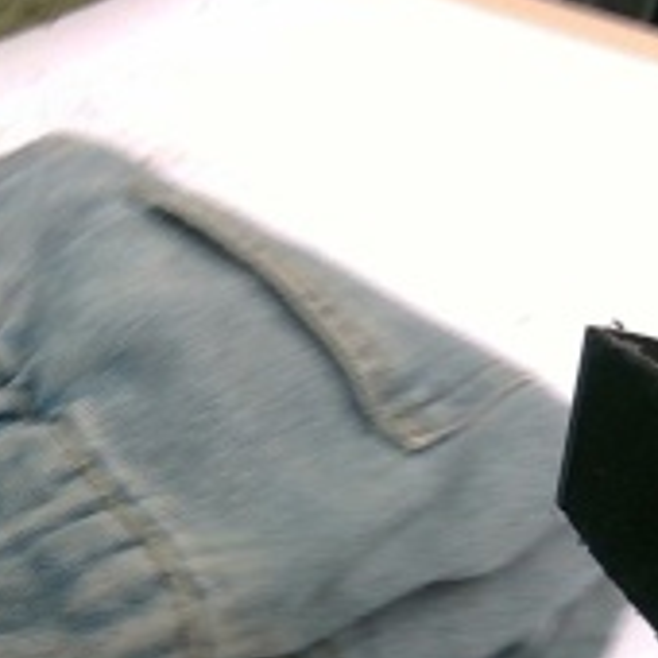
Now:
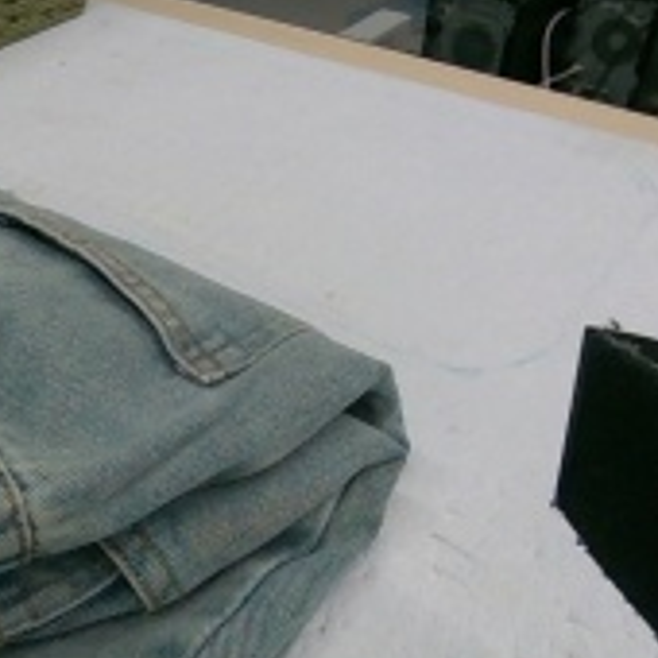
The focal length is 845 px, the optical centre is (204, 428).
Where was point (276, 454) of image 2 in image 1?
[501, 556]
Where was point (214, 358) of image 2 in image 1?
[419, 416]
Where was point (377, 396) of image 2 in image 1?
hidden
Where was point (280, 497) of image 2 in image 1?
[500, 607]
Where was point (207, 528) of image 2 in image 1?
[406, 641]
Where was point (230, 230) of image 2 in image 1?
[401, 222]
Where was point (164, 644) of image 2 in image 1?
out of view
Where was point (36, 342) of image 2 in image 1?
[205, 384]
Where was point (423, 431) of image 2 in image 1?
hidden
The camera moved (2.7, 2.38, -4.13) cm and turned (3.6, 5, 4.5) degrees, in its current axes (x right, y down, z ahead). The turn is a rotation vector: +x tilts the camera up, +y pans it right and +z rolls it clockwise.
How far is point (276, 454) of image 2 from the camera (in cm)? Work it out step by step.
Match in image 1: (501, 556)
Lens distortion: small
With the camera's turn undone = (501, 556) rotated by (-3.6, -5, -4.5) degrees = (434, 586)
Disparity in x = 434 − 276 = 158 px
Pixels from centre = 434 − 204 = 230 px
Depth = (focal length × move right − pixels from centre × move ahead) / disparity = (845 × 2.7 − 230 × (-4.13)) / 158 = (2281.5 − (-949.9)) / 158 = 3231.4 / 158 = 20.5 cm
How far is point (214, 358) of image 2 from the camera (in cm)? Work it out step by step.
Match in image 1: (419, 416)
Lens distortion: small
With the camera's turn undone = (419, 416) rotated by (-3.6, -5, -4.5) degrees = (343, 455)
Disparity in x = 343 − 214 = 129 px
Pixels from centre = 343 − 204 = 139 px
Depth = (focal length × move right − pixels from centre × move ahead) / disparity = (845 × 2.7 − 139 × (-4.13)) / 129 = (2281.5 − (-574.07)) / 129 = 2855.57 / 129 = 22.1 cm
